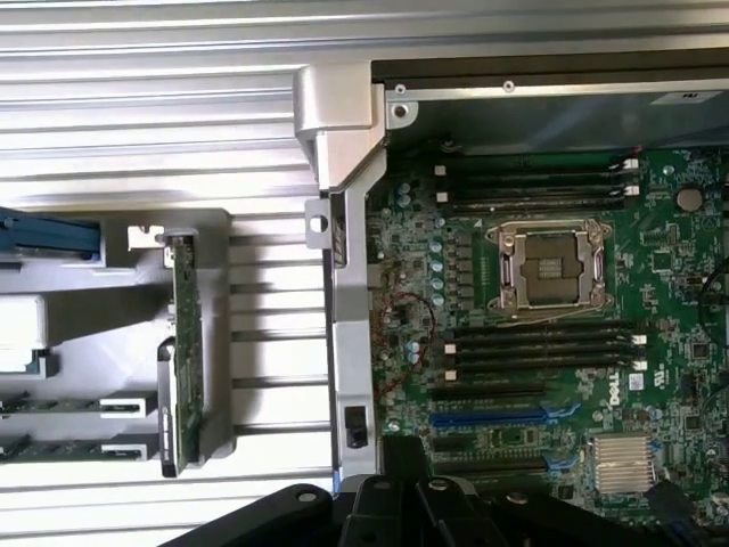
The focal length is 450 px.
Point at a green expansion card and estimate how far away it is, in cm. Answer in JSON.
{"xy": [180, 353], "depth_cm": 29.9}
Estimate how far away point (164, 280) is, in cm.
36.8
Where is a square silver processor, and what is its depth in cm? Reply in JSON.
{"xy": [550, 259], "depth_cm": 35.6}
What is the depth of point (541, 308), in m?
0.36
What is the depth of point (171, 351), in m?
0.30
